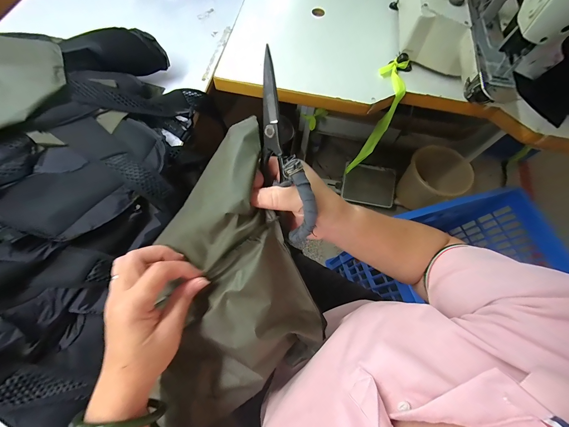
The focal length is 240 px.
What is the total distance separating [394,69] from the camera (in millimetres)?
613

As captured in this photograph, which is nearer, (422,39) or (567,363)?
(567,363)

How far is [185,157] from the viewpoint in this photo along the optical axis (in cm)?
54.5

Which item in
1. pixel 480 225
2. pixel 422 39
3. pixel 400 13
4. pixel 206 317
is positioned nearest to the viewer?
pixel 206 317

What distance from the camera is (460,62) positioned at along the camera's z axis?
21.13 inches

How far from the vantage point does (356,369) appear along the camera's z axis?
25.0 centimetres

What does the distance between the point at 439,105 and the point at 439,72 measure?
2.97 inches

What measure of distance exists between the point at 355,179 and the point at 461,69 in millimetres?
681

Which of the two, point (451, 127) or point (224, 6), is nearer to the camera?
point (224, 6)

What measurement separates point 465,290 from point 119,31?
2.450 ft

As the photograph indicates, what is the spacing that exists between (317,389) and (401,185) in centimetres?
114.7

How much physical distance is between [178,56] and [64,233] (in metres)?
0.53

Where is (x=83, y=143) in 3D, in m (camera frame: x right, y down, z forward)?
(-0.374, -0.130, 0.456)

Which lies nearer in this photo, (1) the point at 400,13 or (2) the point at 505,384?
(2) the point at 505,384

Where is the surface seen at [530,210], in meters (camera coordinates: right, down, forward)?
(0.850, -0.012, 0.846)

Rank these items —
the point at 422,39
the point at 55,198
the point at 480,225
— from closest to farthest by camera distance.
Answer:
the point at 55,198, the point at 422,39, the point at 480,225

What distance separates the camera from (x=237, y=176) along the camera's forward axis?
0.809ft

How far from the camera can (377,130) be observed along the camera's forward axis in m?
0.72

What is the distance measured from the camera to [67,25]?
25.97 inches

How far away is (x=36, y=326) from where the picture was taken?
0.37 metres

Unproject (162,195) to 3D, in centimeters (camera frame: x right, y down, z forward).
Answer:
(-23.6, -3.5, 47.3)

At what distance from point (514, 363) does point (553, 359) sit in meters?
0.02

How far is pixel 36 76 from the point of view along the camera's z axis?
1.390 feet
